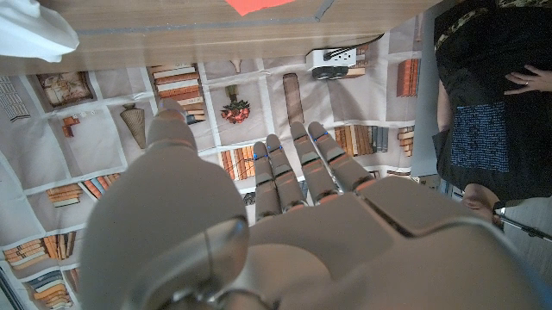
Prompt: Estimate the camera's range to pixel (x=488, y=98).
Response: 0.915 m

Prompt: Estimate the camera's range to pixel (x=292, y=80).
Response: 0.626 m

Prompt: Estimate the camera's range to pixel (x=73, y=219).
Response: 0.681 m

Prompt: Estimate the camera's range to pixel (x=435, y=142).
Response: 1.256 m

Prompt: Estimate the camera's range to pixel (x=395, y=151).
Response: 0.681 m

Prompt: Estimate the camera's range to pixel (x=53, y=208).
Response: 0.672 m

